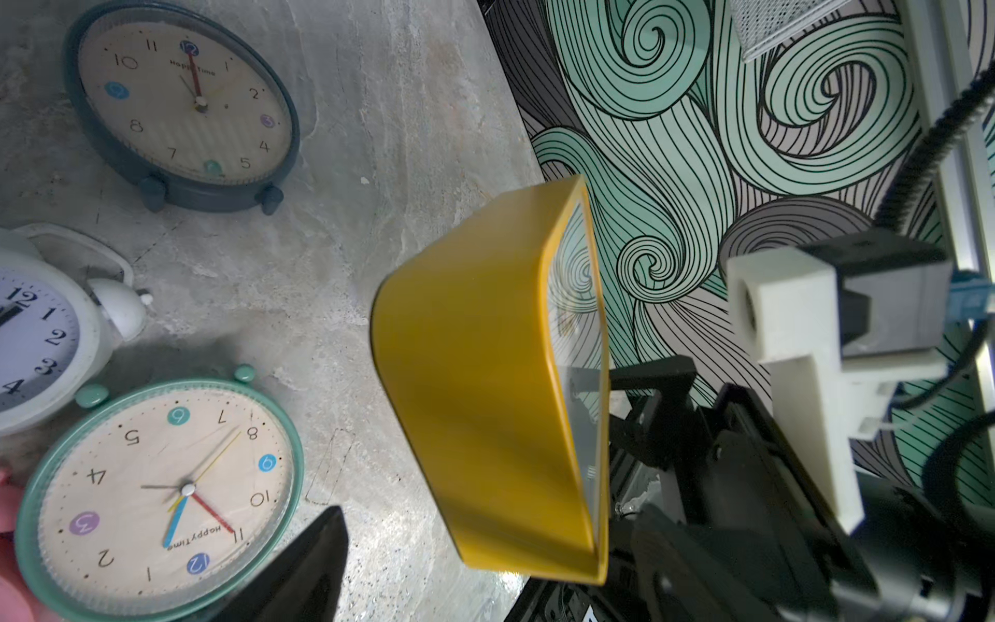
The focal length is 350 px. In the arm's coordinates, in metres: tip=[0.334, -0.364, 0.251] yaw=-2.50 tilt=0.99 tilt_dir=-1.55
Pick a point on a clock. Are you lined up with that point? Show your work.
Clock: at (181, 102)
Going straight down, the gripper lands at: (296, 460)
Gap right in the image: about -0.103 m
Gap up in the image: about 0.225 m
Image right, in the arm's axes = (cos(yaw), sin(yaw)) = (cos(-2.50), sin(-2.50)) = (-0.801, -0.598)
Image up, in the arm's axes = (-sin(yaw), cos(yaw)) = (0.598, -0.801)
Move = gap right * image right + gap up * image up = -0.103 * (-0.801, -0.598) + 0.225 * (0.598, -0.801) = (0.217, -0.119) m
New position = tip + move = (0.334, -0.364) + (0.217, -0.119) = (0.551, -0.483) m
Length of the move = sqrt(0.217^2 + (-0.119)^2) = 0.247 m
Lined up (within 0.02 m)? 0.247 >= 0.02, so no
